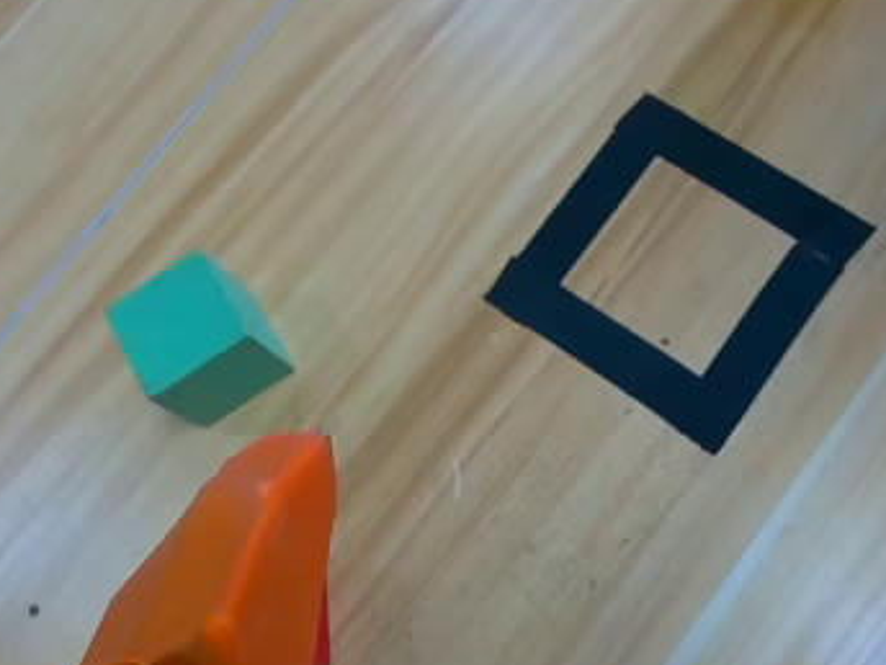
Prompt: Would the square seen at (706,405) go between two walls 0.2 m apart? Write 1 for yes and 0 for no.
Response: 1

